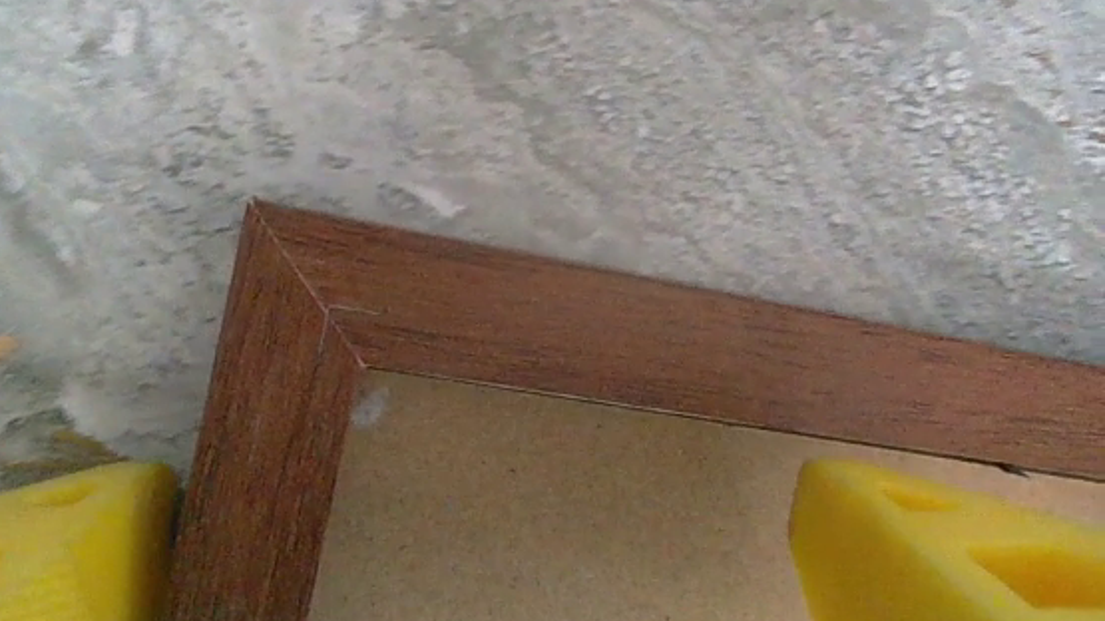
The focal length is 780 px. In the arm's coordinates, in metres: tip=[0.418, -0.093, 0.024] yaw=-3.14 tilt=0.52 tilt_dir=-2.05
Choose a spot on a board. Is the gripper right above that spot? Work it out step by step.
Board: pixel (588, 548)
Where the gripper would land: (481, 494)
Error right in the picture ≈ 0.014 m
Error up in the picture ≈ -0.009 m
Picture right, in the arm's axes = (cos(yaw), sin(yaw)) = (cos(-3.14), sin(-3.14)) = (-1.000, -0.002)
Picture up, in the arm's axes = (-sin(yaw), cos(yaw)) = (0.002, -1.000)
Move = error right × picture right + error up × picture up = 0.014 × (-1.000, -0.002) + (-0.009) × (0.002, -1.000) = (-0.014, 0.009) m
New position = tip + move = (0.418, -0.093) + (-0.014, 0.009) = (0.404, -0.084) m
Distance to move = √((-0.014)² + 0.009²) = 0.017 m
Lined up (within 0.02 m)? 0.017 < 0.02, so yes
